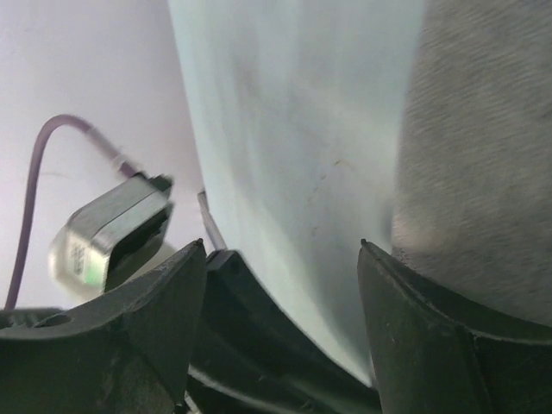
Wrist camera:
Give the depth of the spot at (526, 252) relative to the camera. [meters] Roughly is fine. 0.09 m.
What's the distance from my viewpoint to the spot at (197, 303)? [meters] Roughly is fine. 0.13 m.
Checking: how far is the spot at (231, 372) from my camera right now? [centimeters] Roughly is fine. 17 cm.
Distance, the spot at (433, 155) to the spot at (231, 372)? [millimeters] 131 mm.
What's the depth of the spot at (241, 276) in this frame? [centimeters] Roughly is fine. 21 cm.
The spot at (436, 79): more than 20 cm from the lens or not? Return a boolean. False
